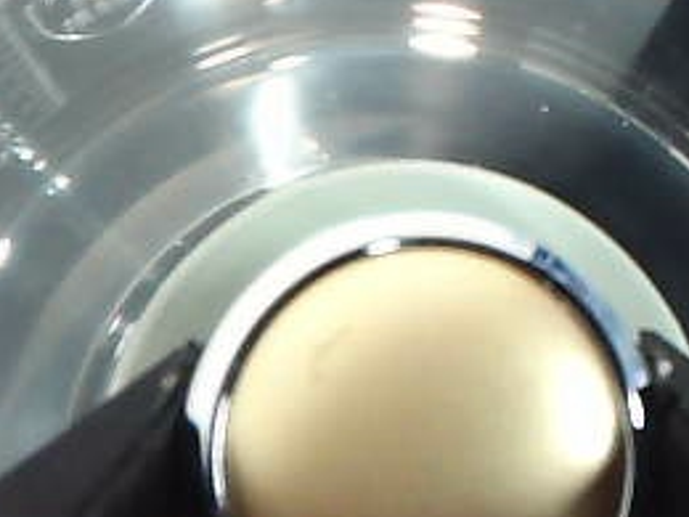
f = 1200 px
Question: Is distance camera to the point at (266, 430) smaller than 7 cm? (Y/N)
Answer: N

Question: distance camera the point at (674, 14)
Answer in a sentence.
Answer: It's about 21.7 cm away.

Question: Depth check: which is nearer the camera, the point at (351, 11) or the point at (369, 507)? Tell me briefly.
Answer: The point at (369, 507), I think.

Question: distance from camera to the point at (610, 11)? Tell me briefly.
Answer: 22.1 cm.

